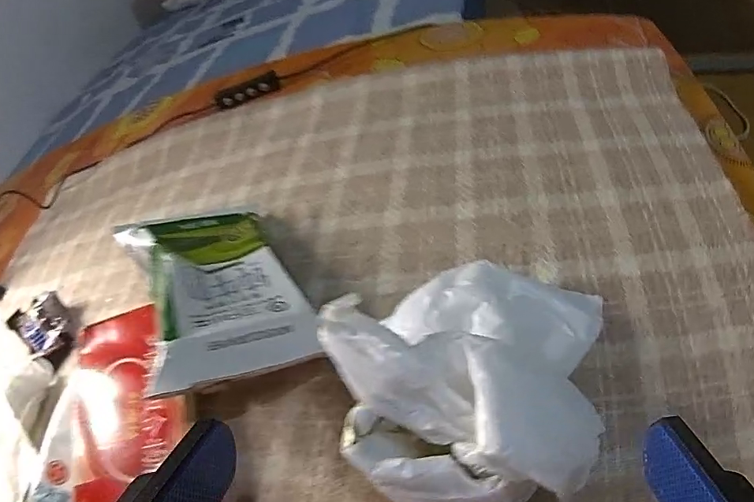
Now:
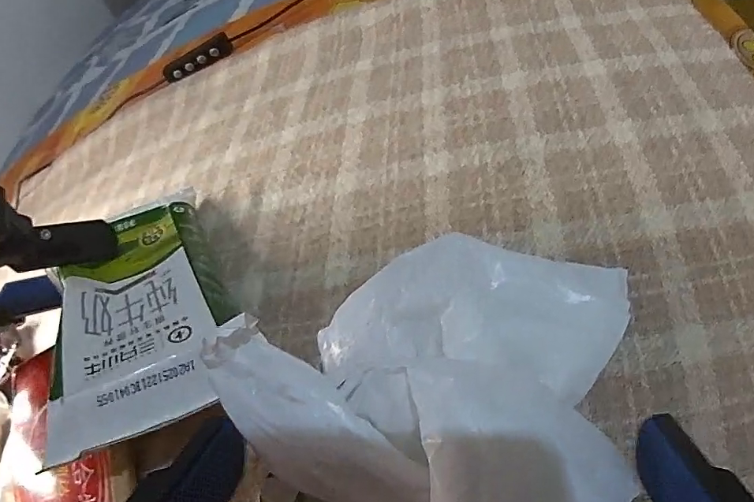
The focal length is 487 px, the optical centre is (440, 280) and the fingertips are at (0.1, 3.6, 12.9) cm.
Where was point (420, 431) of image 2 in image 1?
[470, 371]
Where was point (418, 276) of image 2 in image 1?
[457, 287]
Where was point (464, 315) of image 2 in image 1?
[490, 313]
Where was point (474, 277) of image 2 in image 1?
[496, 290]
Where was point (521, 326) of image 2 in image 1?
[530, 324]
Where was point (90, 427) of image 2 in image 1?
[203, 365]
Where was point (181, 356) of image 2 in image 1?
[281, 321]
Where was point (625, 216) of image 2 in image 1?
[604, 259]
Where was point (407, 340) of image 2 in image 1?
[454, 326]
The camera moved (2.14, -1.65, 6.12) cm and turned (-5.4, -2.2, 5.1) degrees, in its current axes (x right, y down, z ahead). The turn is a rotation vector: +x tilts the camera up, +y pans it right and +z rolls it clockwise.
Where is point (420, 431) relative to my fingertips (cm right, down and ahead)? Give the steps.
Match in image 1: (470, 371)
Lens distortion: small
With the camera's turn undone = (470, 371) rotated by (5.4, 2.2, -5.1) degrees = (494, 321)
Disparity in y = 321 - 431 = -110 px
Pixels from centre = 321 - 280 = 41 px
Depth = (focal length * move down - pixels from centre * move ahead) / disparity = (487 * (-1.65) - 41 * 6.12) / (-110) = (-803.55 - 250.92) / (-110) = -1054.47 / (-110) = 9.6 cm
Right of the camera = (x - centre x) * depth / focal length = (420 - 440) * 9.6 / 487 = -0.4 cm
Down from the camera = (y - centre y) * depth / focal length = (431 - 280) * 9.6 / 487 = 3.0 cm
Offset = (right, down, depth) - fingertips = (-0.4, 3.0, 9.6) - (0.1, 3.6, 12.9) = (-0.5, -0.6, -3.3) cm
Between the fingers? maybe
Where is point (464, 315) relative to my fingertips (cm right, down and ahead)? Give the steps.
Match in image 1: (490, 313)
Lens distortion: small
With the camera's turn undone = (490, 313) rotated by (5.4, 2.2, -5.1) degrees = (510, 262)
Disparity in y = 262 - 315 = -53 px
Pixels from centre = 262 - 280 = -18 px
Depth = (focal length * move down - pixels from centre * move ahead) / disparity = (487 * (-1.65) - (-18) * 6.12) / (-53) = (-803.55 - (-110.16)) / (-53) = -693.39 / (-53) = 13.1 cm
Right of the camera = (x - centre x) * depth / focal length = (464 - 440) * 13.1 / 487 = 0.6 cm
Down from the camera = (y - centre y) * depth / focal length = (315 - 280) * 13.1 / 487 = 0.9 cm
Offset = (right, down, depth) - fingertips = (0.6, 0.9, 13.1) - (0.1, 3.6, 12.9) = (0.5, -2.7, 0.2) cm
Between the fingers? no
